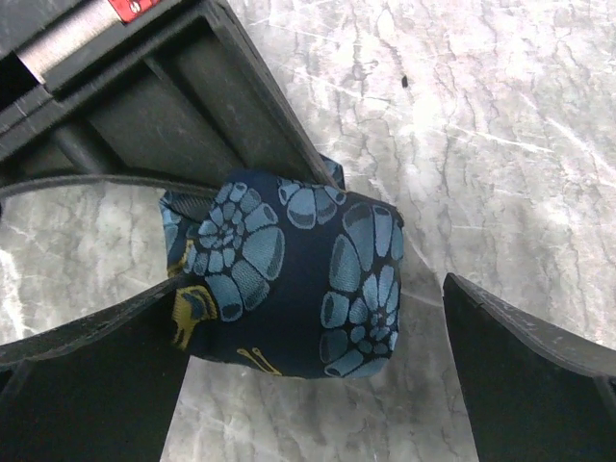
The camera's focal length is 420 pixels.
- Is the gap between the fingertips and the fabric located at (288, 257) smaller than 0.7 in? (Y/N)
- N
